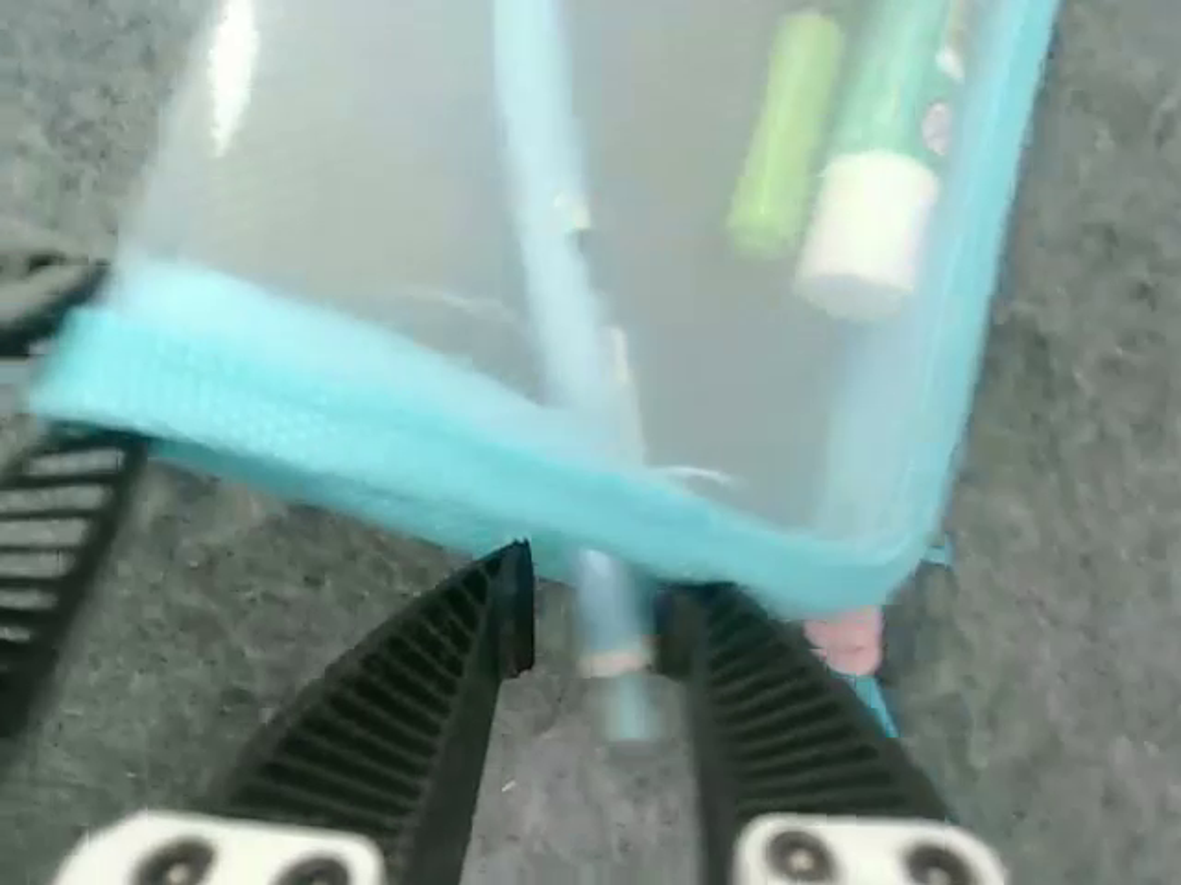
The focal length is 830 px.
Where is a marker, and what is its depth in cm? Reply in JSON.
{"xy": [785, 129], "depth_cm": 17.7}
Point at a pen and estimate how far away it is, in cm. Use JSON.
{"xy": [556, 332], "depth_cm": 16.5}
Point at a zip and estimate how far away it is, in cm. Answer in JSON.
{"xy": [427, 445], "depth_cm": 11.8}
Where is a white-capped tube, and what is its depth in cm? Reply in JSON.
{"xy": [877, 185], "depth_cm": 17.6}
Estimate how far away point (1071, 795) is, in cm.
19.4
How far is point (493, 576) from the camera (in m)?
0.121
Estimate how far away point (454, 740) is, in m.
0.094
